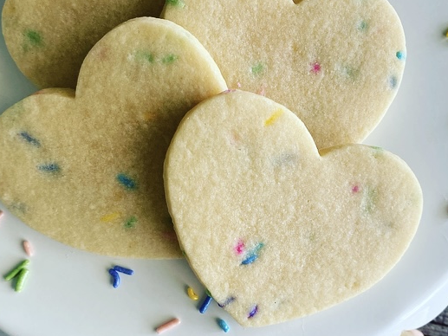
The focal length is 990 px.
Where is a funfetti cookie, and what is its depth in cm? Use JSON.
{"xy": [282, 210], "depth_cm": 28.4}
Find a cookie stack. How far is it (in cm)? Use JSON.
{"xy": [176, 77], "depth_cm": 27.6}
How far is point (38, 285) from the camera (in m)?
0.30
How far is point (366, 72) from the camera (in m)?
0.29
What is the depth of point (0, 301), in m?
0.30
